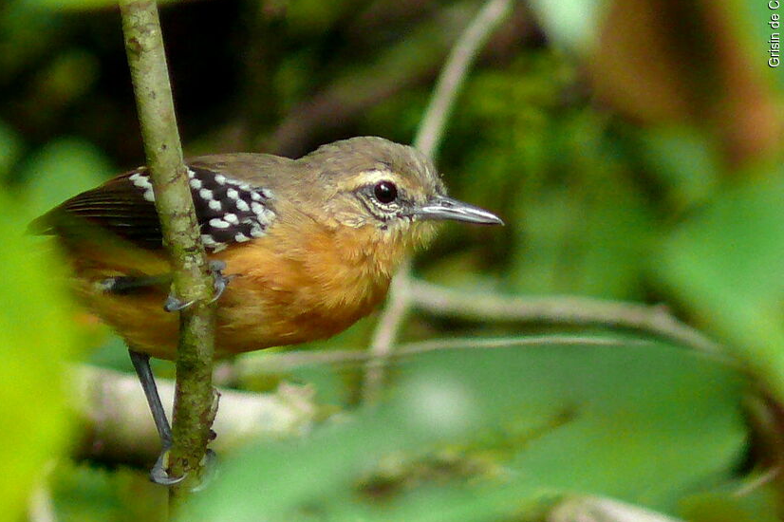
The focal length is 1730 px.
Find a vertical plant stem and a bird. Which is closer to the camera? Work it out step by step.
Vertical plant stem: at (432, 144), depth ≈ 38.6 cm
Bird: at (257, 245), depth ≈ 30.4 cm
Comparison: 30.4 < 38.6
Closer: bird
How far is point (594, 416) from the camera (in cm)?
16.8
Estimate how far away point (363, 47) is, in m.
0.490
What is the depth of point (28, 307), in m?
0.149
